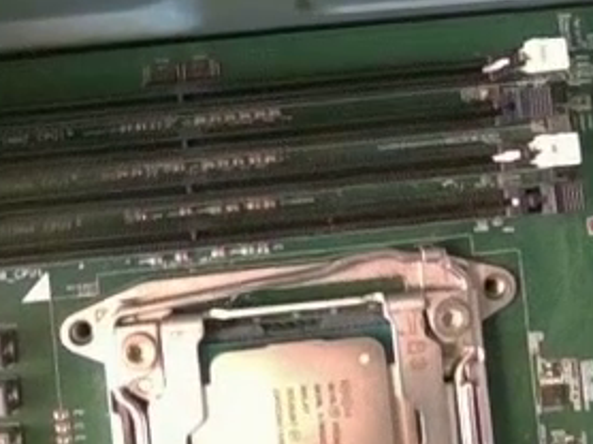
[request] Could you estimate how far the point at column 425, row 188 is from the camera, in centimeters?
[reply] ~19.2 centimeters
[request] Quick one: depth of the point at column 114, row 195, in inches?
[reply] ~7.4 inches
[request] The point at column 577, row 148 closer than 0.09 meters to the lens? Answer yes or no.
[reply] no
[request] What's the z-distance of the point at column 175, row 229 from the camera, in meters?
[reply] ~0.190 meters
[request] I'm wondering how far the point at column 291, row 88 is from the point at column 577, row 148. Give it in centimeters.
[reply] ~6.4 centimeters
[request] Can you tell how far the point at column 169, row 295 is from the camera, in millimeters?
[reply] ~190 millimeters
